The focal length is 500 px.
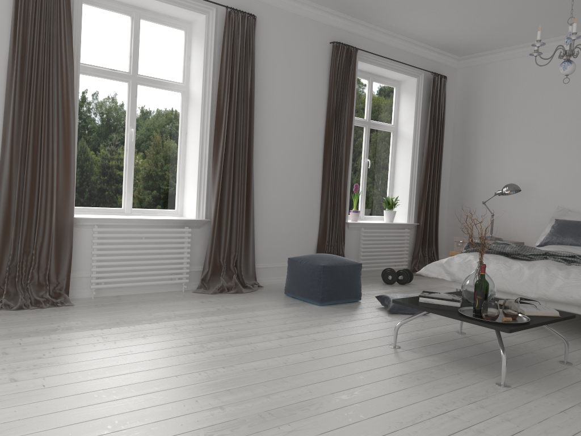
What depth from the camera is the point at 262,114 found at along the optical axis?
5.20 metres

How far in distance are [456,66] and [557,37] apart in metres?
1.40

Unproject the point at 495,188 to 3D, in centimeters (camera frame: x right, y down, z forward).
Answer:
(273, -40, 669)

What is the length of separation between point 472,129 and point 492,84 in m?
0.63

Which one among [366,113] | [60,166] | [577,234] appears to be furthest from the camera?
[366,113]

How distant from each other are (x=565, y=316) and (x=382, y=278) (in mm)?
2781

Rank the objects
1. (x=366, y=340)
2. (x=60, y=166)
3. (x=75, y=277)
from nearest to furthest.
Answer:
(x=366, y=340), (x=60, y=166), (x=75, y=277)

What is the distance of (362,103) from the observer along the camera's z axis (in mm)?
6572

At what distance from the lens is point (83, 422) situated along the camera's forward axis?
202cm

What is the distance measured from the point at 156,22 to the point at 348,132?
2.37 metres

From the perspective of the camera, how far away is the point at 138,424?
79.7 inches

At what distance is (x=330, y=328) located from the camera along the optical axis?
3694 mm

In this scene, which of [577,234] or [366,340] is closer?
[366,340]

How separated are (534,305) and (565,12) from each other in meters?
3.65

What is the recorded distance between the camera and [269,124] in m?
5.26

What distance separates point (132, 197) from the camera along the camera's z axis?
4767mm

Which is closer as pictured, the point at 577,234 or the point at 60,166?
the point at 60,166

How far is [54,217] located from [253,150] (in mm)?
2043

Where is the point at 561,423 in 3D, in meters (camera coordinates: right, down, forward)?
(1.22, 0.93, 2.27)

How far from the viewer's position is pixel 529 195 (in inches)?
249

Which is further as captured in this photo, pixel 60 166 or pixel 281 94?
pixel 281 94

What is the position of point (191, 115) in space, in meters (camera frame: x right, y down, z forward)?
(-0.98, -1.01, 4.96)

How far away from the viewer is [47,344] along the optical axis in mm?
2957
